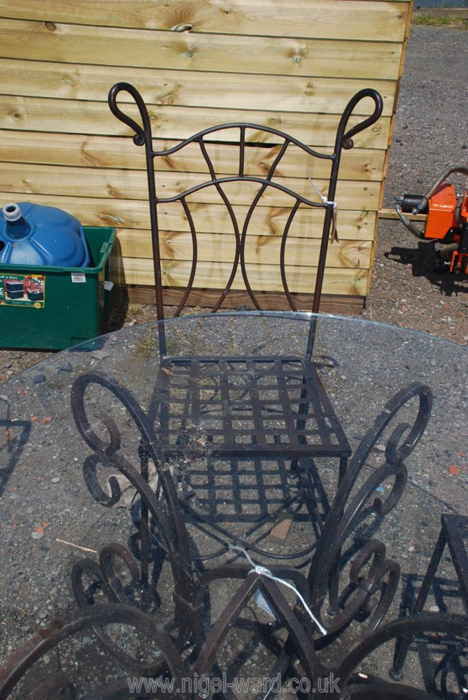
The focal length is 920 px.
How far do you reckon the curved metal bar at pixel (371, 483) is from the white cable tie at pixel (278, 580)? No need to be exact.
approximately 0.3 m
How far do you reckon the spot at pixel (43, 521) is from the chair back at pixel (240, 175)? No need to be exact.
approximately 0.9 m
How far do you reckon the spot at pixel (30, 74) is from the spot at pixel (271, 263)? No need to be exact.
approximately 1.0 m
